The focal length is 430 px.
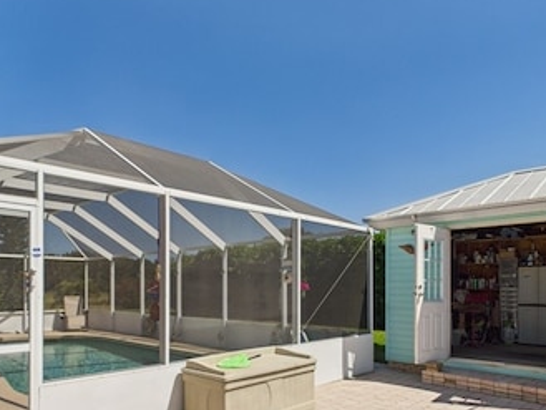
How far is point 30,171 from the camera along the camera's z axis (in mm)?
3939

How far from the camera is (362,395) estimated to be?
5942 millimetres

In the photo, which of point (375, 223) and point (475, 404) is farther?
point (375, 223)

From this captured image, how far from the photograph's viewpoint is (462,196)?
7.83 m

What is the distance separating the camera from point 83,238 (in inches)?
283

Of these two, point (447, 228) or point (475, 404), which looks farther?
point (447, 228)

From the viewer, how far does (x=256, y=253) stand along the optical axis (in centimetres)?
699

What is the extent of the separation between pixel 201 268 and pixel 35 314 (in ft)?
13.1

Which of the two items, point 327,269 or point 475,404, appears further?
point 327,269

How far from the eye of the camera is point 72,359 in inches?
174

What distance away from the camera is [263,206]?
246 inches

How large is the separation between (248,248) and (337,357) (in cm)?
241

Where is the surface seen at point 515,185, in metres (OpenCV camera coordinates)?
(4.14, -0.26, 7.52)

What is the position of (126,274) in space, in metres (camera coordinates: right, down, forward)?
(-3.29, 1.63, 9.41)

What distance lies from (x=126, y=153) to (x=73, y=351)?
2.54m

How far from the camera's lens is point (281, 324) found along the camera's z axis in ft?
21.8

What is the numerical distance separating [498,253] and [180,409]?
8.16m

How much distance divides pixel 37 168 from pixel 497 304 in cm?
964

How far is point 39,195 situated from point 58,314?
179cm

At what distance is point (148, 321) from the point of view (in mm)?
7525

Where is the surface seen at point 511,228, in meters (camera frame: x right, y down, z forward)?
(5.04, 0.58, 9.14)
